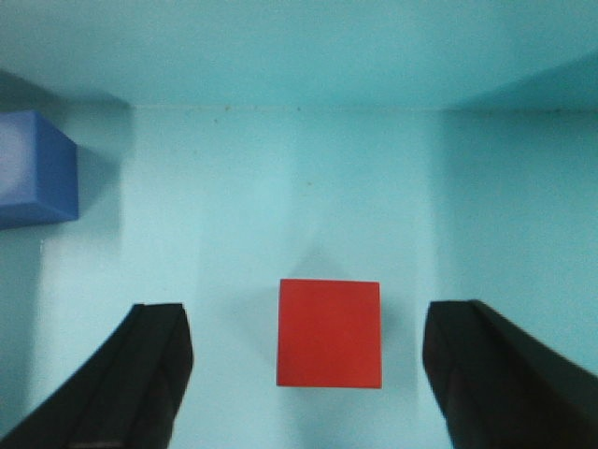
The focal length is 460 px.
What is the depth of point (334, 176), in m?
0.21
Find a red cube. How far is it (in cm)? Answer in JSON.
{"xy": [329, 318], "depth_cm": 15.8}
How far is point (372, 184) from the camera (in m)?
0.21
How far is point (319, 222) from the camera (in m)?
0.21
